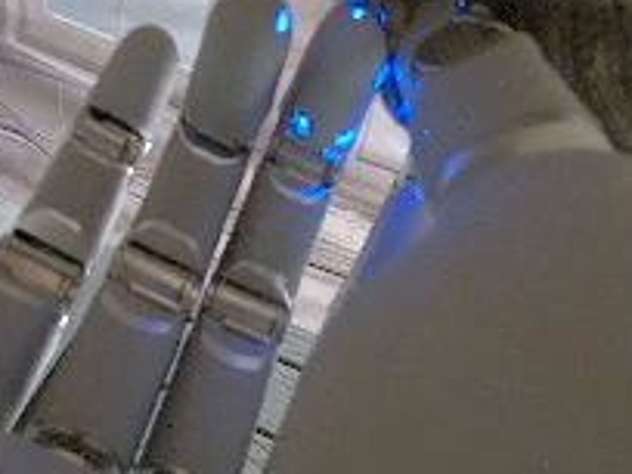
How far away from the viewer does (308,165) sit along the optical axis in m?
0.128

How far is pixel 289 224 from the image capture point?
128 mm

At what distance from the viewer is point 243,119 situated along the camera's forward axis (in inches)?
5.04

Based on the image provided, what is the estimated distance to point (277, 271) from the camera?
0.126 meters
